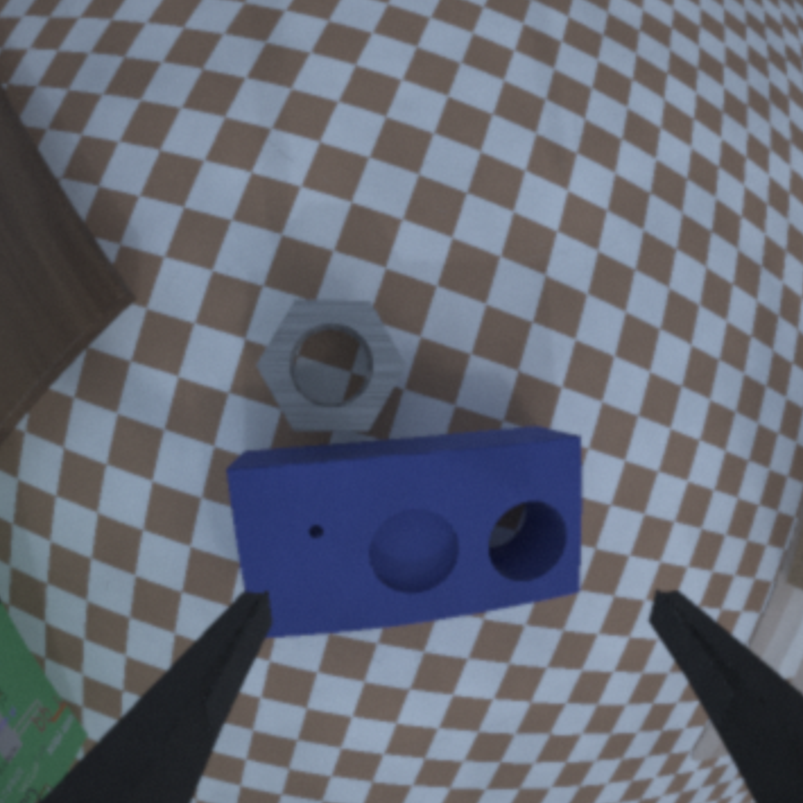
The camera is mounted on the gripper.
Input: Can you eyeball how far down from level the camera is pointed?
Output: 81 deg
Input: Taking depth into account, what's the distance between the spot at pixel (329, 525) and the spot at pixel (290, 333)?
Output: 2.2 inches
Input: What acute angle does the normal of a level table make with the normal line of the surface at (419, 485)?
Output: 0 deg
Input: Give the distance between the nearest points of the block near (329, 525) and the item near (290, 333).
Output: 0.2 inches
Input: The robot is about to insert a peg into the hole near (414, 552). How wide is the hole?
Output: 1.0 inches
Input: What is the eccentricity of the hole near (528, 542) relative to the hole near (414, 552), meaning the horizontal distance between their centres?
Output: 1.4 inches
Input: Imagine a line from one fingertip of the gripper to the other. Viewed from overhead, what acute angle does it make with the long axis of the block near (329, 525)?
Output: 4 deg
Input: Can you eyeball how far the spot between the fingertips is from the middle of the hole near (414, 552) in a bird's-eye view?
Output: 0.3 inches
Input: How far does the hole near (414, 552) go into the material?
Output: 0.2 inches
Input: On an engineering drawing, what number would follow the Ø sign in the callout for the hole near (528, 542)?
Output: 1.0 inches
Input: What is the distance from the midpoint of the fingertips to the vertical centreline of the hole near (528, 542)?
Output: 1.2 inches
